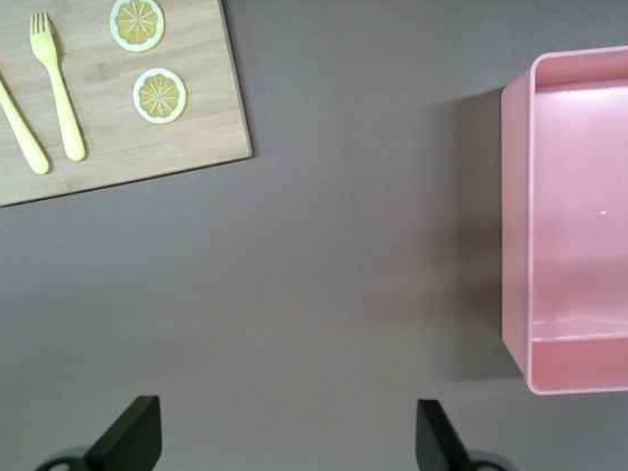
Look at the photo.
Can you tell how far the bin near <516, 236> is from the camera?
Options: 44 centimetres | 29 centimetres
44 centimetres
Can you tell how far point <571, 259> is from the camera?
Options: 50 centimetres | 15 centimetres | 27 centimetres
50 centimetres
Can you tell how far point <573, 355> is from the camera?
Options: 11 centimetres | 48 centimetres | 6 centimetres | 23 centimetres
48 centimetres
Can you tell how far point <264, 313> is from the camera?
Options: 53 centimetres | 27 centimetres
53 centimetres
